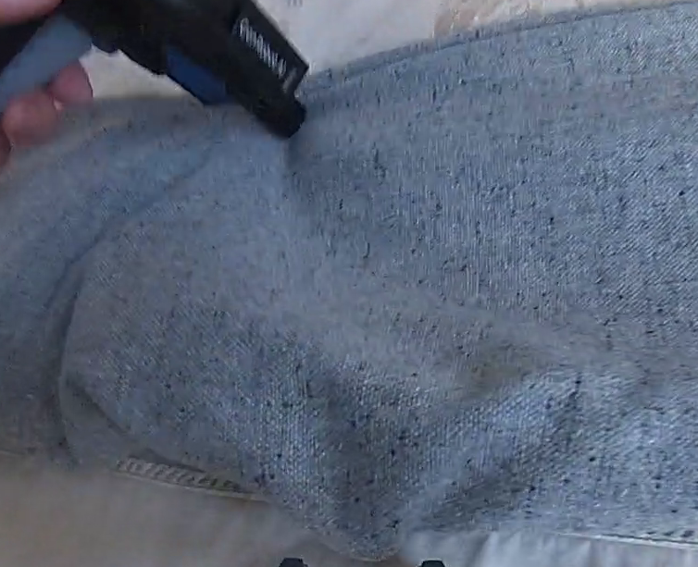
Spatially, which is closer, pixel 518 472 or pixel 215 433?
pixel 518 472

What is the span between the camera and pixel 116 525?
6.82 inches

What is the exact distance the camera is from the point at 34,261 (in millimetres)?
208

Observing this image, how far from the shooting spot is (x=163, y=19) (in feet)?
0.575

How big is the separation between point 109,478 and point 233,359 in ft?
0.190

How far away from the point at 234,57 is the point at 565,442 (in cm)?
13.6

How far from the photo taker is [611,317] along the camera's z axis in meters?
0.151

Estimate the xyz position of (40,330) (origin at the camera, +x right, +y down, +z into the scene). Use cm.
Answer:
(-9.8, 1.2, 20.0)

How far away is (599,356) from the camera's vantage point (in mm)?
143

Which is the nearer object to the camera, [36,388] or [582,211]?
[582,211]

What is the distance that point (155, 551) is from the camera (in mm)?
165

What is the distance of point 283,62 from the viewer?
20.3 centimetres

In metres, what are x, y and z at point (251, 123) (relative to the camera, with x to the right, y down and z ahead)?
(-0.033, -0.055, 0.225)

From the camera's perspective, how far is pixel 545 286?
0.529 feet

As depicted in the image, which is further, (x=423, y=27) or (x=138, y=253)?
(x=423, y=27)

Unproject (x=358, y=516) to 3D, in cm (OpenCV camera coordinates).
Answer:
(0.2, 4.6, 12.9)

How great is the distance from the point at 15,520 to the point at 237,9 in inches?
6.63

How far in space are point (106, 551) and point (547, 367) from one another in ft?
0.417

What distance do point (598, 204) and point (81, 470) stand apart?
16.5 cm

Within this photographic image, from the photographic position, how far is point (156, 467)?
181mm

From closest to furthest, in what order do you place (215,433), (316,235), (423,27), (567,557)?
(567,557)
(215,433)
(316,235)
(423,27)

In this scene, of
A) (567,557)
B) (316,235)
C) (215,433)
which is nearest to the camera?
(567,557)

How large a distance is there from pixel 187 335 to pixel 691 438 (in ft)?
0.409
